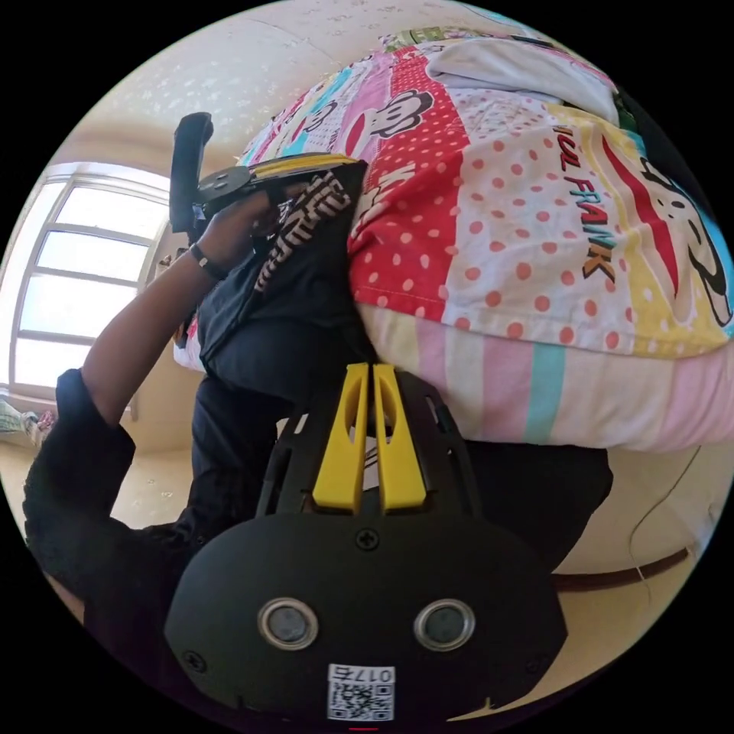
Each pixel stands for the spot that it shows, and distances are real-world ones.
From the point at 394,487 to the point at 471,348 it is nine centimetres.
Relative to the camera, the point at 527,285 sits at a depth of nine centimetres.
The estimated depth of the point at 471,348 from the camera is eleven centimetres.
Seen from the camera, the point at 189,423 lies at a depth of one hundred twenty-four centimetres.
Along the camera's viewing axis, the point at 202,480 is thirty-eight centimetres out.
